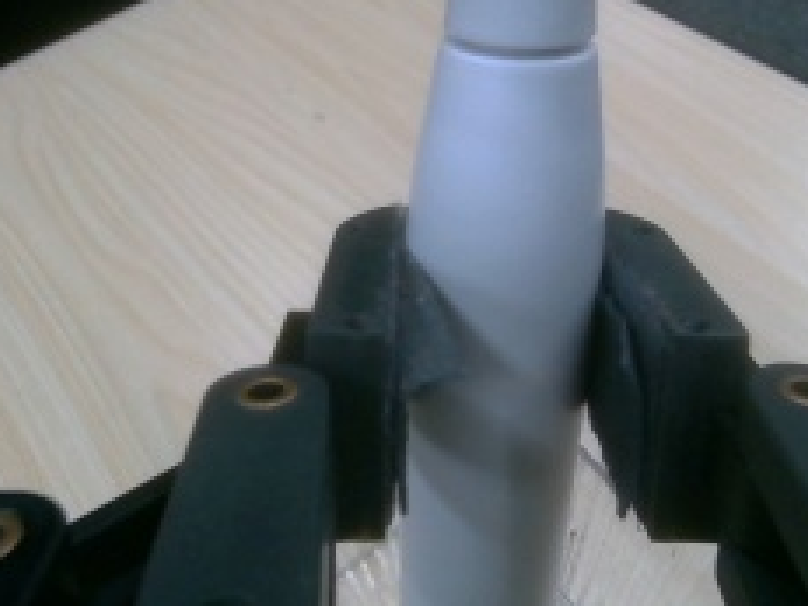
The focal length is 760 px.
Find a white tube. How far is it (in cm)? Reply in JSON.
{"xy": [508, 173], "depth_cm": 8.2}
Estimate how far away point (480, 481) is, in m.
0.093
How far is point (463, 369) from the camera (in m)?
0.089
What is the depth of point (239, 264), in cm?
36.2
